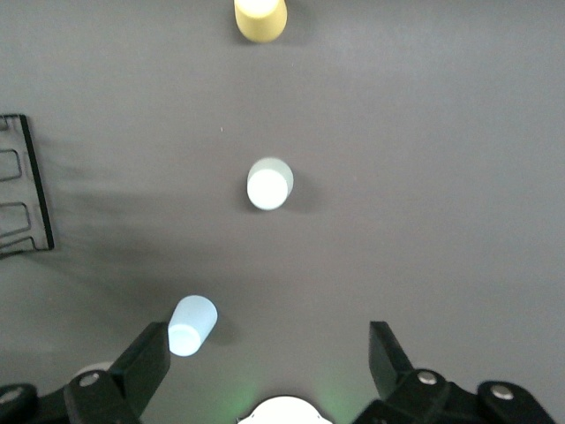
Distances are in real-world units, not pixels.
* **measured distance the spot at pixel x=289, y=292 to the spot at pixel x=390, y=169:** 27cm
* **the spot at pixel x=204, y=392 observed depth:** 66cm
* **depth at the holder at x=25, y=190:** 56cm
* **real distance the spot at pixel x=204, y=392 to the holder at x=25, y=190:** 48cm
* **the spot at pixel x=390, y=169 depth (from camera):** 55cm
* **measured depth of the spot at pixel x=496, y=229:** 58cm
